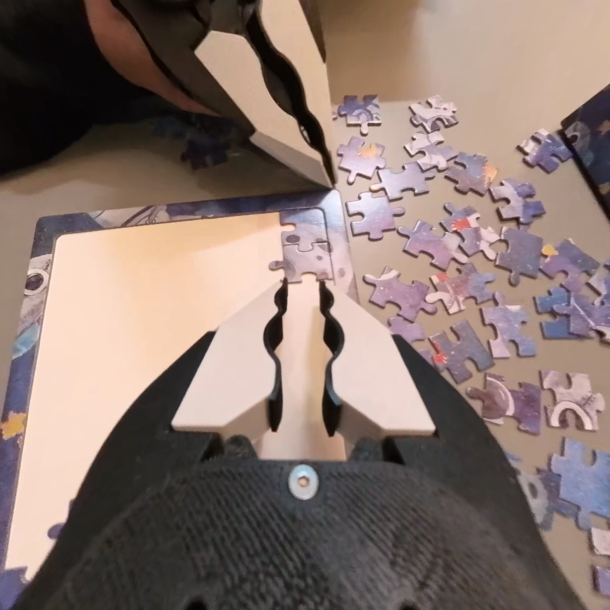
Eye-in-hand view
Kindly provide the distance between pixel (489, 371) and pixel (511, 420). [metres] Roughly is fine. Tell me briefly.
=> A string stretched from pixel (489, 371) to pixel (511, 420) would measure 0.03m.
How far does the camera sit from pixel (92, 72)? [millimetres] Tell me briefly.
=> The z-distance from the camera to pixel (92, 72) is 172mm.
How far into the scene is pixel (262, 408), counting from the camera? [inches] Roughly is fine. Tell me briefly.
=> Pixel (262, 408) lies at roughly 3in from the camera.
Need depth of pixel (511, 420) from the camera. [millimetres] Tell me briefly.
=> Pixel (511, 420) appears at a camera distance of 148mm.
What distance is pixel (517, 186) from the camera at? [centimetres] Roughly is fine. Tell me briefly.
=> Pixel (517, 186) lies at roughly 19cm from the camera.
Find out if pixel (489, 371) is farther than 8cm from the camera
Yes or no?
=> Yes
